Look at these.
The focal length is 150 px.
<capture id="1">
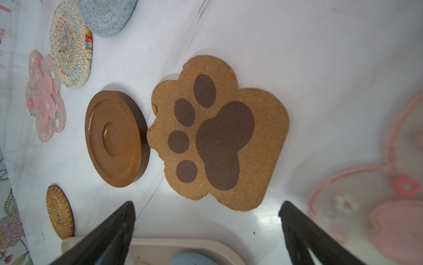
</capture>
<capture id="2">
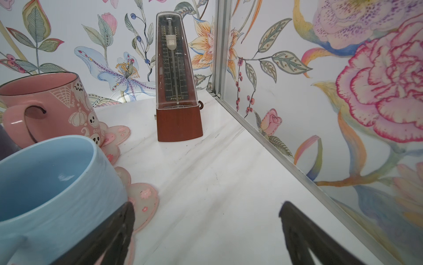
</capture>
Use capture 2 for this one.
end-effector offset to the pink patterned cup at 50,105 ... Left 20.1 cm, up 2.2 cm, forward 12.4 cm
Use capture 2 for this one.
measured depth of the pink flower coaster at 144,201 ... 20.0 cm
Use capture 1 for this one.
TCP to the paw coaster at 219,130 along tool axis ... 4.3 cm
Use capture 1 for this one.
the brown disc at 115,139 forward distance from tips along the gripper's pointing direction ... 8.9 cm
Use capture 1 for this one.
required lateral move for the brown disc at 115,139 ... Left
